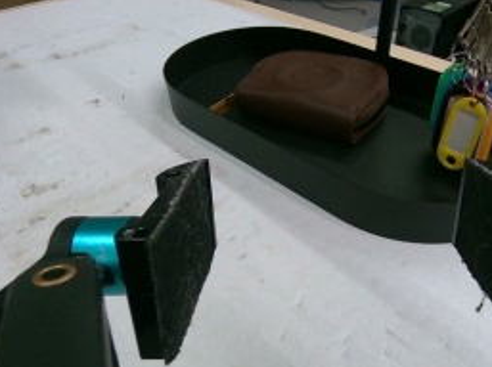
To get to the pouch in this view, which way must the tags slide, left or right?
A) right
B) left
B)
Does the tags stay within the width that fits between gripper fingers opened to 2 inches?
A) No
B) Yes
B)
